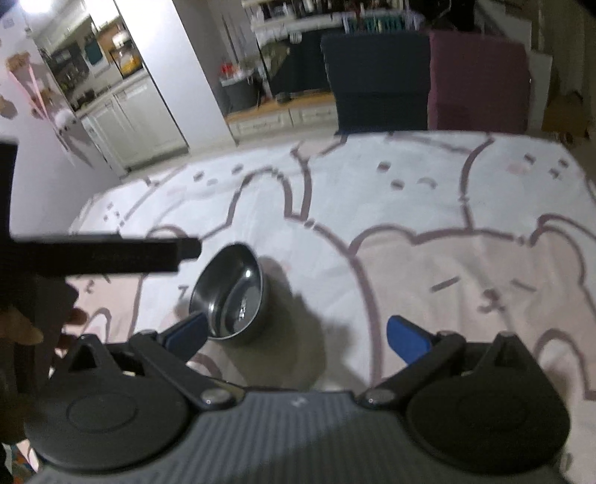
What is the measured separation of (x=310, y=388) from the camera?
241mm

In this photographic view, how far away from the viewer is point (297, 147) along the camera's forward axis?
47.8 centimetres

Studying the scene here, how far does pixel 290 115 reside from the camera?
1.895 m

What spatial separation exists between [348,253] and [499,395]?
27.7 cm

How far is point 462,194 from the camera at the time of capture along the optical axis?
1.081 ft

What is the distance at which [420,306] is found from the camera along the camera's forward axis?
26.1cm

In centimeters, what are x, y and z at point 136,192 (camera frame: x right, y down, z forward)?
(-38.1, -14.4, 56.5)

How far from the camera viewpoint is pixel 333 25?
1.325m

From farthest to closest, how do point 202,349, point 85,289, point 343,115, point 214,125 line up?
point 214,125, point 343,115, point 85,289, point 202,349

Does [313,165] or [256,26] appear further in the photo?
[256,26]

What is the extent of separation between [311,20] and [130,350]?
1.986m

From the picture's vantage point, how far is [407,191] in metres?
0.357

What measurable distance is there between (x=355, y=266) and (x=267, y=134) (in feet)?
6.579

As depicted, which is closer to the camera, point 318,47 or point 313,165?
point 313,165

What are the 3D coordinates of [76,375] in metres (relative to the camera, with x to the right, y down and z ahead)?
(-0.060, 0.033, 0.051)

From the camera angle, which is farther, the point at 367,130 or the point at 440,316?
the point at 367,130

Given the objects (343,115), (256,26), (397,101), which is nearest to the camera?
(397,101)

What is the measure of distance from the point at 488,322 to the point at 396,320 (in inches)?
7.20

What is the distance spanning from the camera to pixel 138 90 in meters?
1.728

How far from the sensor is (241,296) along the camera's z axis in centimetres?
32.0

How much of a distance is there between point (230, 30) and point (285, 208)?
221.9 centimetres

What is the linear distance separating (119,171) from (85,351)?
10.611 ft

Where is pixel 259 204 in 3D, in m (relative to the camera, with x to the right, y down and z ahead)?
(-0.059, -0.074, 0.413)
